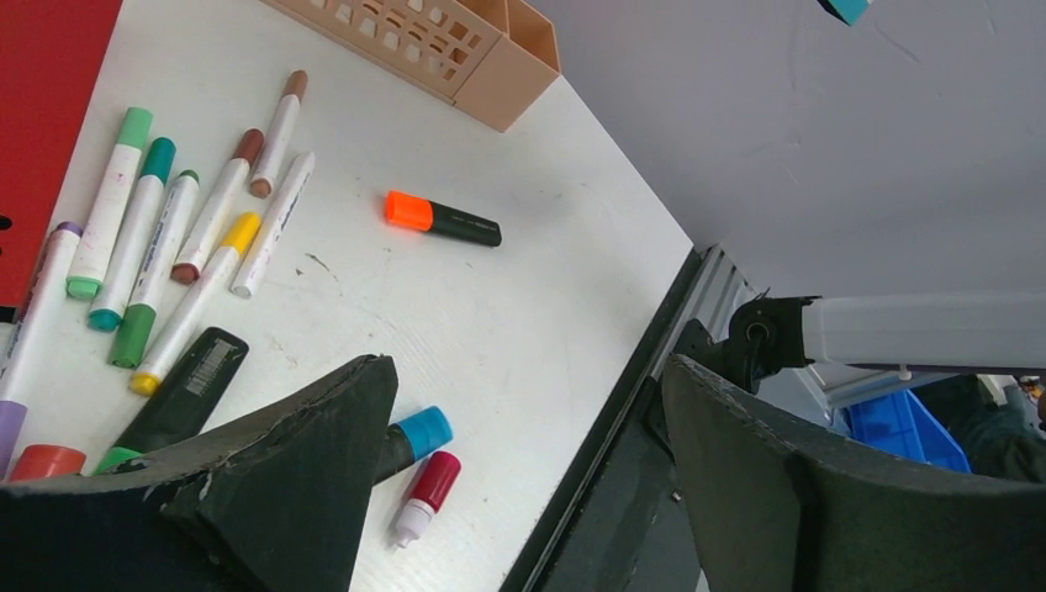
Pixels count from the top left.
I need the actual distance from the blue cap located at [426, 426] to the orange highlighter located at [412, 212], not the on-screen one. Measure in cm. 16.4 cm
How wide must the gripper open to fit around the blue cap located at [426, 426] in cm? 2.8 cm
